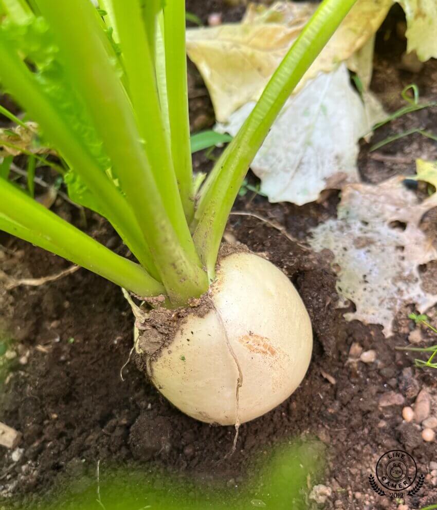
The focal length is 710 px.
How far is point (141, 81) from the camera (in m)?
0.273
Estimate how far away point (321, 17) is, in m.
0.304
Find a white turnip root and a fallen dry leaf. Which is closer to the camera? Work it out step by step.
White turnip root: pixel (237, 345), depth ≈ 32.4 cm
Fallen dry leaf: pixel (312, 138), depth ≈ 44.4 cm
Compare the depths: 32.4 < 44.4
Closer: white turnip root
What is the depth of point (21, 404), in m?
0.367
